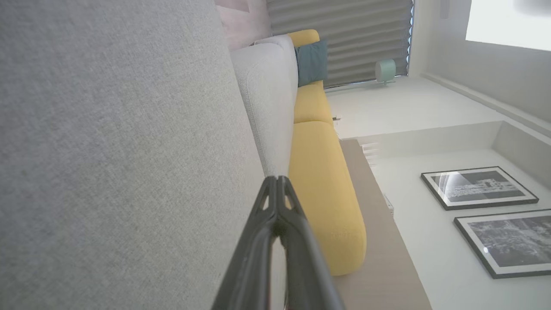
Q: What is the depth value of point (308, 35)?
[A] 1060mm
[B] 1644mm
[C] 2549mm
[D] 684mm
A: [C]
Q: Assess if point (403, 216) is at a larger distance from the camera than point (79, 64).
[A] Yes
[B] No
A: [A]
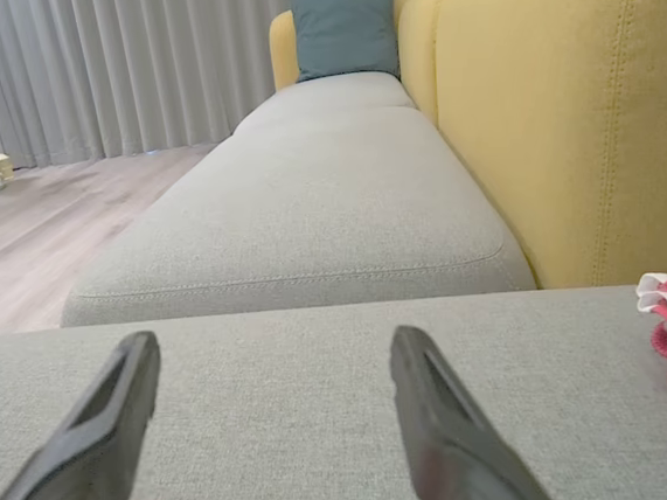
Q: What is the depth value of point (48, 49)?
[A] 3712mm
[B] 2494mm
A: [A]
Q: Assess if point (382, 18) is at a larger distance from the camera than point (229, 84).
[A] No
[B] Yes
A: [A]
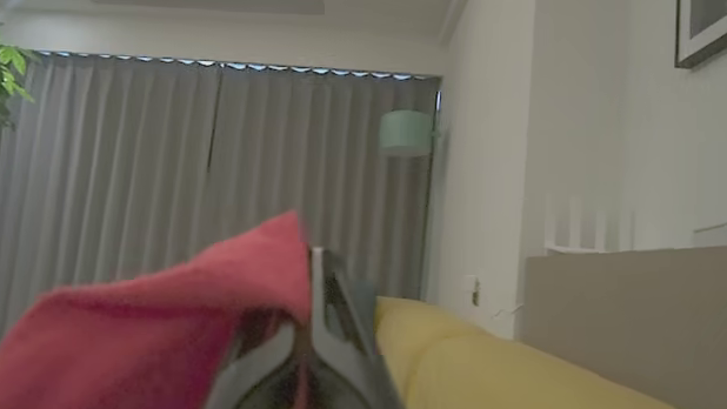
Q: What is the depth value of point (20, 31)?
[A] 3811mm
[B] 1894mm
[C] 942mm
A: [A]
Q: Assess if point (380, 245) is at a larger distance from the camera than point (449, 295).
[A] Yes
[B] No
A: [A]
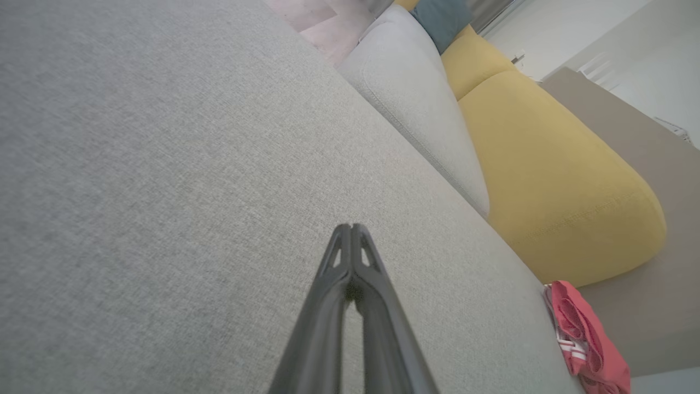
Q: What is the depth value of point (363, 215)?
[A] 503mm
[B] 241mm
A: [B]
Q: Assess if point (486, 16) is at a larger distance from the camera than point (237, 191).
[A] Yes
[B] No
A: [A]
